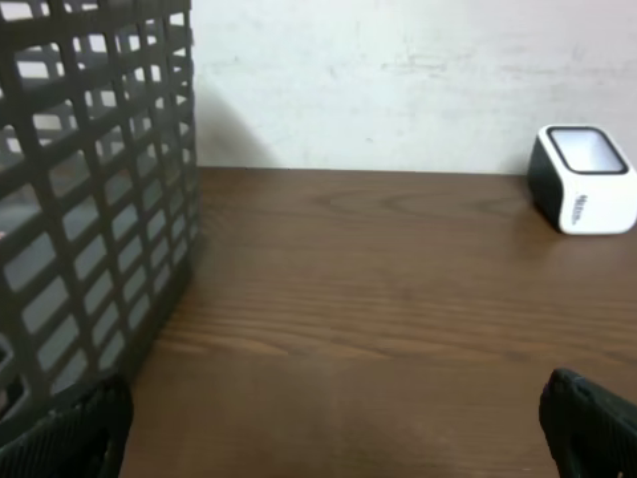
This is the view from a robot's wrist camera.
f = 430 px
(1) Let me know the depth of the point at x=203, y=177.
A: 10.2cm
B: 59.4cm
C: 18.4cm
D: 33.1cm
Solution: B
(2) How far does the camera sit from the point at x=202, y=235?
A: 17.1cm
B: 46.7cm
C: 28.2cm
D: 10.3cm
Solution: B
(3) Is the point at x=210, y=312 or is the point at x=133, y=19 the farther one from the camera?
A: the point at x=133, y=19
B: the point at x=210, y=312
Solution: B
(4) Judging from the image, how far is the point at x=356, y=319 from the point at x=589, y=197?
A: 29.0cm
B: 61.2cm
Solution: A
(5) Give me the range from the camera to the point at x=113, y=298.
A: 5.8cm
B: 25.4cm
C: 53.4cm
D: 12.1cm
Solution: B
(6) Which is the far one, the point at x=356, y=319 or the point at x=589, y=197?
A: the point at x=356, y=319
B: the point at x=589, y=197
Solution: B
